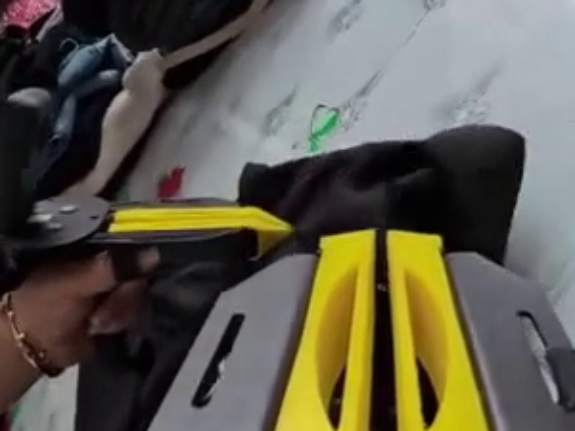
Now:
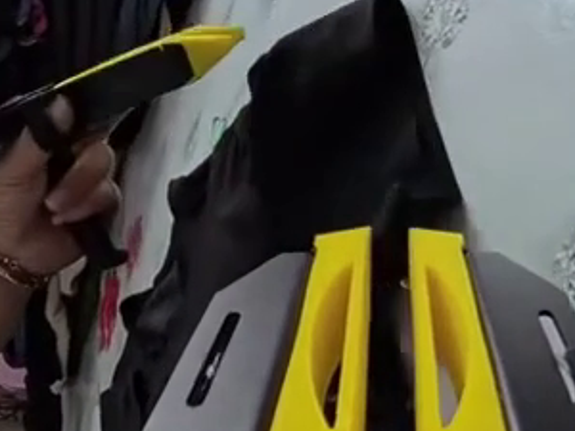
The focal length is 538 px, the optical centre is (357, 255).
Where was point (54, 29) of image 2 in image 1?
out of view
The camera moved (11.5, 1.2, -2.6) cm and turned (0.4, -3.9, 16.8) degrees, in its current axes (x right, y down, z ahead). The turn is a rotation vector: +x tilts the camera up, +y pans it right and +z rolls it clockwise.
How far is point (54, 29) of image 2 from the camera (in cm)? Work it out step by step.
In image 1: out of view, so can't triangulate
Depth by eye ≈ 81.0 cm
